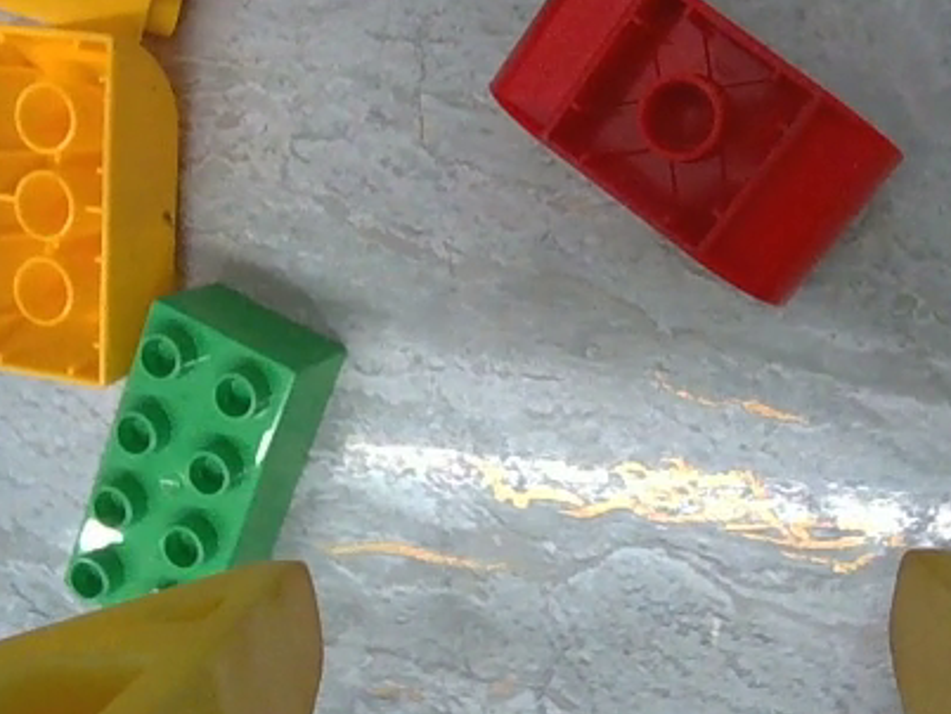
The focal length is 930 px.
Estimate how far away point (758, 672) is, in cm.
17.2
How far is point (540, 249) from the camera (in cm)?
17.1
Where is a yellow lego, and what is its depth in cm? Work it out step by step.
Pixel: (69, 117)
Opposite edges: (69, 31), (69, 379)
Apparent size = 379 - 31 = 348 px
Actual size: about 6.3 cm
Depth = focal length * actual size / apparent size = 930 * 6.3 / 348 = 16.8 cm
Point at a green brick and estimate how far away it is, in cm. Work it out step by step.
Pixel: (228, 388)
Opposite edges: (115, 427), (292, 494)
Apparent size = sqrt((292 - 115)^2 + (494 - 427)^2) = 189 px
Actual size: about 3.5 cm
Depth = focal length * actual size / apparent size = 930 * 3.5 / 189 = 17.2 cm
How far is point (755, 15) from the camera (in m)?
0.157
